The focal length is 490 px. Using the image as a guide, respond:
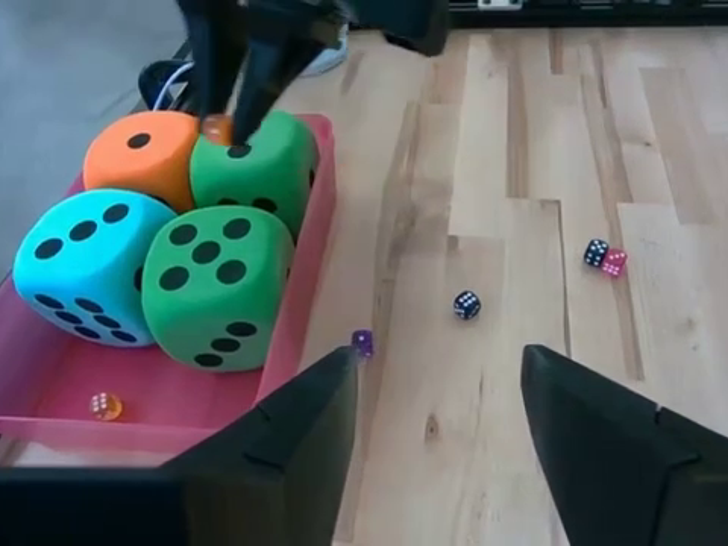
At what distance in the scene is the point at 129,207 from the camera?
324 mm

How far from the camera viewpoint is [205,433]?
258 mm

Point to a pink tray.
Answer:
(0, 410)

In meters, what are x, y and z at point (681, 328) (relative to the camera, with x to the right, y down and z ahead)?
(0.207, 0.036, 0.304)

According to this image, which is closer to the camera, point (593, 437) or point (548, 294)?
point (593, 437)

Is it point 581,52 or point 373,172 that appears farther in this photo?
point 581,52

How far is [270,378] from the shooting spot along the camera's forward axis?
0.272 metres

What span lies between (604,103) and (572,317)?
24.8 cm

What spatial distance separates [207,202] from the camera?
0.352m

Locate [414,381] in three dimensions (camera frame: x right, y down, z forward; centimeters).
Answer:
(3.3, 6.9, 31.1)

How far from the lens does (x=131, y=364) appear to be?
13.74 inches

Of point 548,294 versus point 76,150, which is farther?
point 76,150

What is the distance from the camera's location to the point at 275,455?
0.199ft

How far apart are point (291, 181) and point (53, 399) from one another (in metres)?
0.216

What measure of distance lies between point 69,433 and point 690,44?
2.088 feet

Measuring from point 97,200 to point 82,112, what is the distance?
2.238 m

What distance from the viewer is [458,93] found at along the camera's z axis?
0.490 metres

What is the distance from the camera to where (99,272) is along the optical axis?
0.970ft
